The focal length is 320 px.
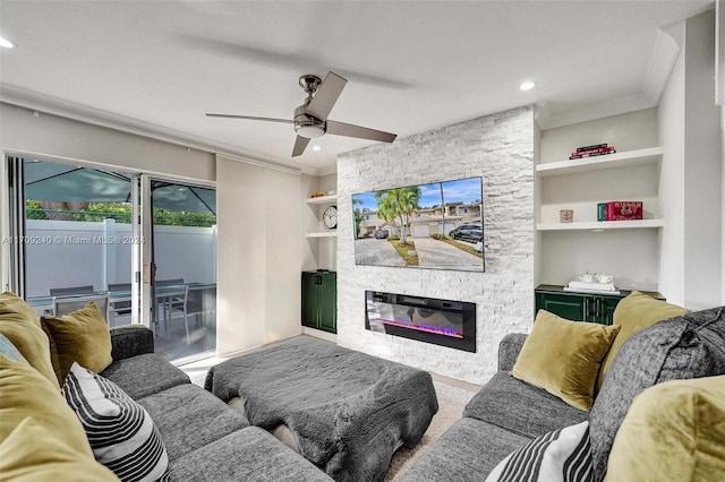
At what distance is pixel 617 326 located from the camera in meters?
1.69

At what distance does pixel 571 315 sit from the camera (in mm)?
2689

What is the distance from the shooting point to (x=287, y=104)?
277cm

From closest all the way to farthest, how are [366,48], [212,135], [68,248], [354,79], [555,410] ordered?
[555,410] < [366,48] < [354,79] < [68,248] < [212,135]

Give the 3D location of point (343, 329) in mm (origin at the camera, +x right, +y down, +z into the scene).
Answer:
(-245, 1163, 4215)

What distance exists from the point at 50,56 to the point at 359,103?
208 centimetres

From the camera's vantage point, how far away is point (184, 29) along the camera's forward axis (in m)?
1.82

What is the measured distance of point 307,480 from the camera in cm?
120

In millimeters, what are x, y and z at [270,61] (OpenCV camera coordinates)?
(-609, -1185, 2127)

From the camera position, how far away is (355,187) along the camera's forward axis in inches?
161

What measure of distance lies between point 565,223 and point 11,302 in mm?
3778

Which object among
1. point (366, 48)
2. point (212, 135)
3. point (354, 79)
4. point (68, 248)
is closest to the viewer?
point (366, 48)

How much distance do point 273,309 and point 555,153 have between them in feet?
12.6

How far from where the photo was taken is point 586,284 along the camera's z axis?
8.93 feet

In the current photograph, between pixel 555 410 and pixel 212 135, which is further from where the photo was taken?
pixel 212 135

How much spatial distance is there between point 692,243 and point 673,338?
1.36 metres

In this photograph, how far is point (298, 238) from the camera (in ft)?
15.9

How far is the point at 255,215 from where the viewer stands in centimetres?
427

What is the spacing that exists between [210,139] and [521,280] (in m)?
3.59

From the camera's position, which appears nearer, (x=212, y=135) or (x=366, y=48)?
(x=366, y=48)

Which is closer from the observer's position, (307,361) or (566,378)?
(566,378)

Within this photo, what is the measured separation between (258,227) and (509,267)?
10.1ft

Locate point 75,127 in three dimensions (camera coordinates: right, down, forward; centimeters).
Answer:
(-256, -102, 288)
